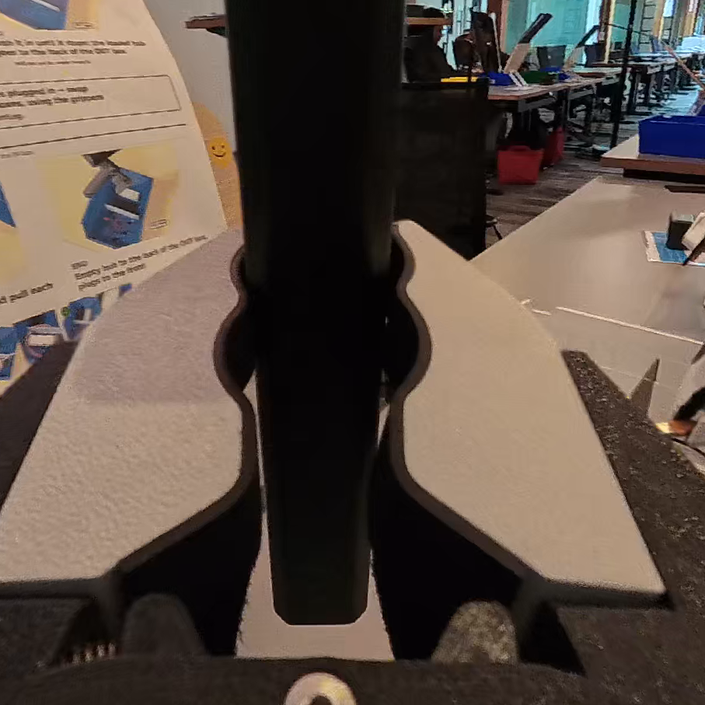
Prompt: What's the distance from my viewpoint to pixel (253,0)? Tell me briefly.
Response: Estimated at 7.2 cm.

Prompt: Would pixel (256,346) be more than 27 cm from the camera in this shot?
Response: Nope.

Prompt: Which is nearer to us in this shot, pixel (137,431) or pixel (651,188)? Answer in a sentence.
Response: Pixel (137,431) is closer to the camera.

Prompt: Tell me the distance between the camera and pixel (284,462). Tell me briefly.
Response: 12.2 cm or so.

Prompt: So how far away from us is pixel (176,588) in this picture? Tell me briefly.
Response: Close to 7.1 cm.

Prompt: Estimate how far from the lens pixel (663,318) is. Tell me briefly.
Response: 98.9 cm from the camera.

Prompt: Can you measure pixel (137,431) to pixel (651,188)? Tell me briefly.
Response: Looks like 200.5 cm.

Prompt: How far apart are pixel (256,346) and pixel (253,0) in real space, point to point? Answer in a sentence.
Response: My estimate is 5.6 cm.

